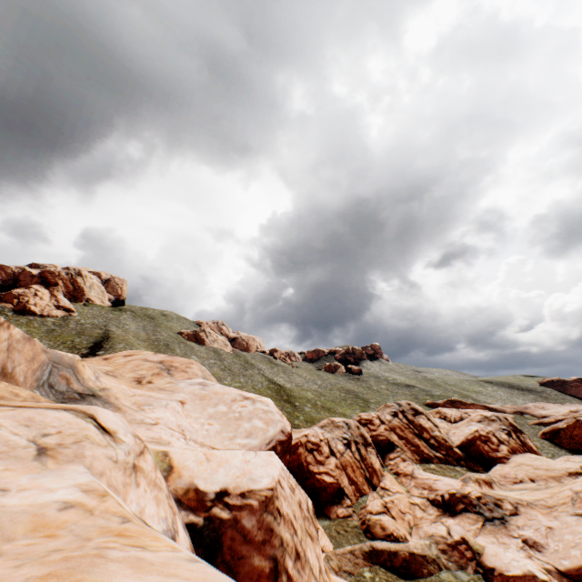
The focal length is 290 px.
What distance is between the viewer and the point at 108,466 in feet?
21.1

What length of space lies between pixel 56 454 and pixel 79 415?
7.08 ft

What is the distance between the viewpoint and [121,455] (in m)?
7.13

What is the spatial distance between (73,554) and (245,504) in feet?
26.1

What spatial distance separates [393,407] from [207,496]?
48.8 meters

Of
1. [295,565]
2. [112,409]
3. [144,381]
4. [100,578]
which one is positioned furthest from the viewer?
[144,381]

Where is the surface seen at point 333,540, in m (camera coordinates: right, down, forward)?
(3.93, 23.20, 27.05)

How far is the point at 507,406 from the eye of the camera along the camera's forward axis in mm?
70875

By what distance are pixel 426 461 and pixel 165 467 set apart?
4590 centimetres

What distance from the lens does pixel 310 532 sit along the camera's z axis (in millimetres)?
11727

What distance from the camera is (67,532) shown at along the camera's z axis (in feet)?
12.2

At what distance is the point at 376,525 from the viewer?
2841 centimetres

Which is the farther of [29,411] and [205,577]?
[29,411]

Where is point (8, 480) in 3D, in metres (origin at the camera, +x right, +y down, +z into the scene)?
(-4.50, 3.02, 4.64)

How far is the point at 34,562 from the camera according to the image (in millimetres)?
2834

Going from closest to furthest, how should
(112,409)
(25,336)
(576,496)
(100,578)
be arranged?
(100,578) → (25,336) → (112,409) → (576,496)

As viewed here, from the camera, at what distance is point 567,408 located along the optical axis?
68.1 meters

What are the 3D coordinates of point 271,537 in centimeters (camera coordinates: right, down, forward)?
(-63, 797, 940)

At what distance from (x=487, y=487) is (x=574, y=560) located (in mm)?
13398

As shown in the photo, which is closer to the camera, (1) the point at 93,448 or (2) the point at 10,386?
(1) the point at 93,448

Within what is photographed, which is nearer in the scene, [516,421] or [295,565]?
[295,565]

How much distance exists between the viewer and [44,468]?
5.20 m

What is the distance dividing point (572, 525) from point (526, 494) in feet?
27.1
